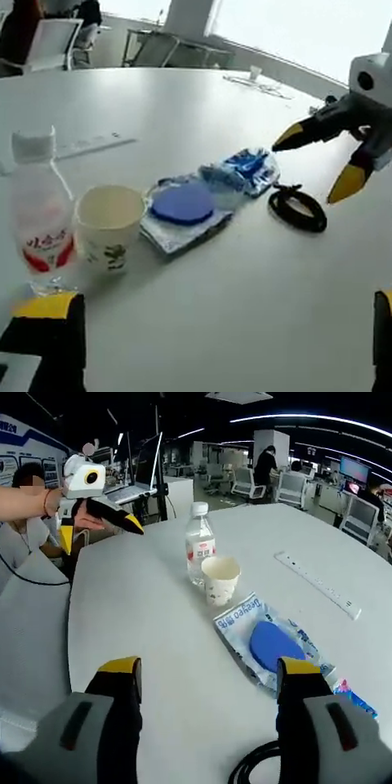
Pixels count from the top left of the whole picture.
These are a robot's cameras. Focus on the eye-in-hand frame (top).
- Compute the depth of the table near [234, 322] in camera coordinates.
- 278 millimetres.
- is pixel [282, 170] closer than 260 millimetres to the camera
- No
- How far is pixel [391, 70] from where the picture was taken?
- 221 millimetres from the camera.
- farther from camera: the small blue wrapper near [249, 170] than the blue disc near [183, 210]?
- Yes
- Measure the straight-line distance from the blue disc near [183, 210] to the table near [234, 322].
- They're about 179 millimetres apart.
